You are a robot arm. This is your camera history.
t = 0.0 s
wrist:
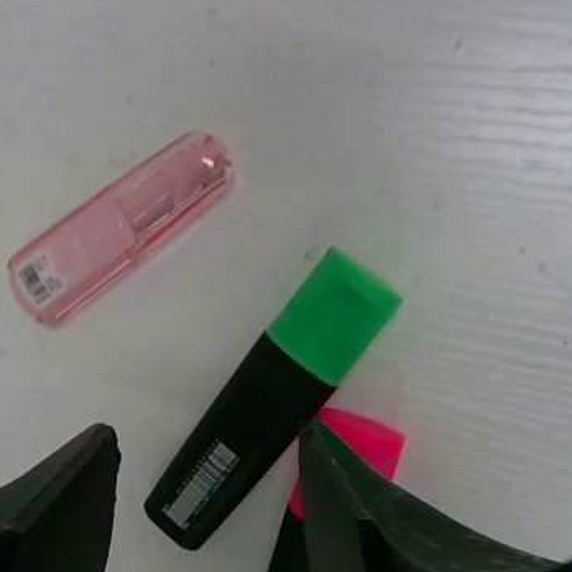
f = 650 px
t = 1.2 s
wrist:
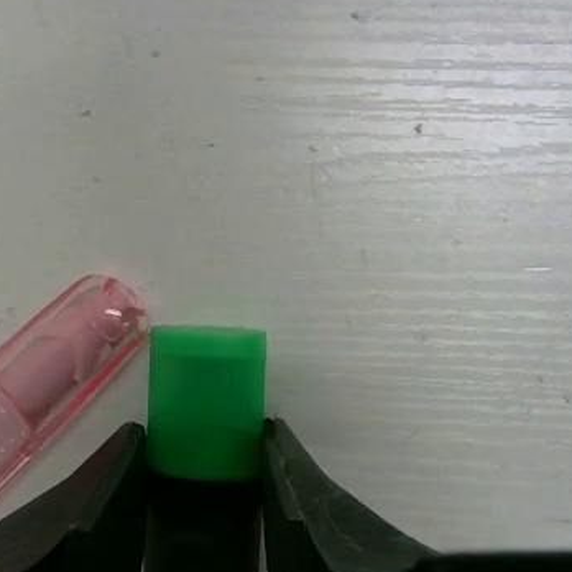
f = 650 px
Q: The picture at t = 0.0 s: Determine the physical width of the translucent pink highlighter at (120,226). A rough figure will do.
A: Approx. 3 centimeters.
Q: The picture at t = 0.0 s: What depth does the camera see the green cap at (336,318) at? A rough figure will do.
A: Approx. 18 centimeters.
